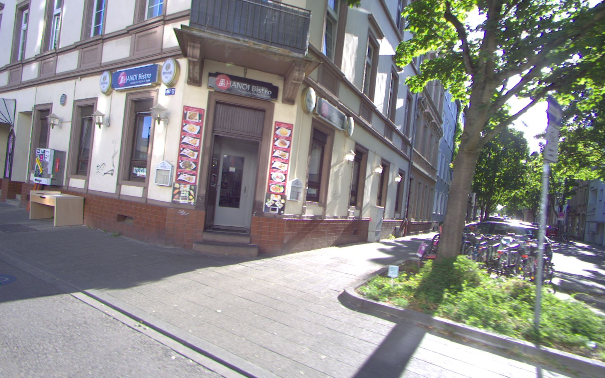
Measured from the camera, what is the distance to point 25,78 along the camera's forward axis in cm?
1167

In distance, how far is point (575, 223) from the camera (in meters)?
47.6

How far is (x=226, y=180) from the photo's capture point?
12658mm

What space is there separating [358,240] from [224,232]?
19.1ft

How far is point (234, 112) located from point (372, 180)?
7.21 metres

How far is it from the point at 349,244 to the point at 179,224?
6.04m

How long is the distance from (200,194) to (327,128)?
13.2ft

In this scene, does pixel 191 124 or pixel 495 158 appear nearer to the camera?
pixel 191 124

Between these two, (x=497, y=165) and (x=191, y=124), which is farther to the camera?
(x=497, y=165)

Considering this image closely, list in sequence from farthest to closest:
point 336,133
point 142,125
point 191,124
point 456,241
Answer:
1. point 336,133
2. point 142,125
3. point 191,124
4. point 456,241

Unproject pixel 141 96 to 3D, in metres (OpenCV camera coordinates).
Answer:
(-3.93, -2.17, 7.91)

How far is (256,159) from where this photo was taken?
9.01 metres

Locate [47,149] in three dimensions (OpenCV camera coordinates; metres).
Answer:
(-8.21, -1.23, 10.36)

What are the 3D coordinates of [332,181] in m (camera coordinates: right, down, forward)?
(0.93, -0.21, 9.90)

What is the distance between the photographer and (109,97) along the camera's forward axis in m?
8.67

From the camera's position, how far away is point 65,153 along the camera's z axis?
31.9 feet

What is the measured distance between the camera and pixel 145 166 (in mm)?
7947

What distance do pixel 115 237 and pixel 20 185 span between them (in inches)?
294

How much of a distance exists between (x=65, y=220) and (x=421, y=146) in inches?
739

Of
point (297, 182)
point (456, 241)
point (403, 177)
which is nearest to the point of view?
point (456, 241)

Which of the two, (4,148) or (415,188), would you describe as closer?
(4,148)

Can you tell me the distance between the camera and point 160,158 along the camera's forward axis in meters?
7.40

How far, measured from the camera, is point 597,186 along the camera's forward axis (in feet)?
130
